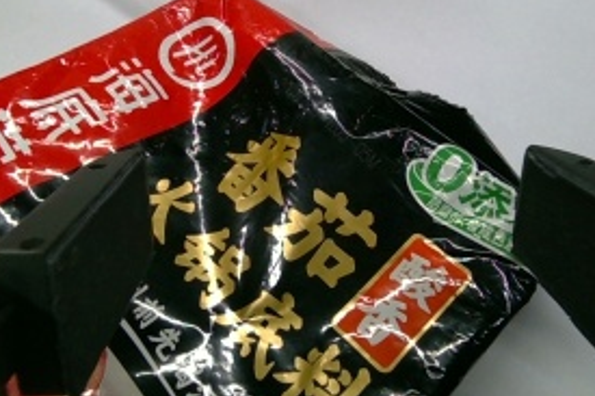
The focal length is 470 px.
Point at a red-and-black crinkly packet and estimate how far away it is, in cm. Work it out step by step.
Pixel: (336, 284)
Opposite edges: (28, 69), (472, 362)
Span in the image = √((472 - 28)² + (362 - 69)²) = 532 px
Real span ≈ 13.8 cm
Depth = focal length × real span / span in the image = 470 × 13.8 / 532 = 12.2 cm
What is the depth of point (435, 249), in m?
0.12
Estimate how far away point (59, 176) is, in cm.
11.8
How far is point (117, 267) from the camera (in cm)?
7.6
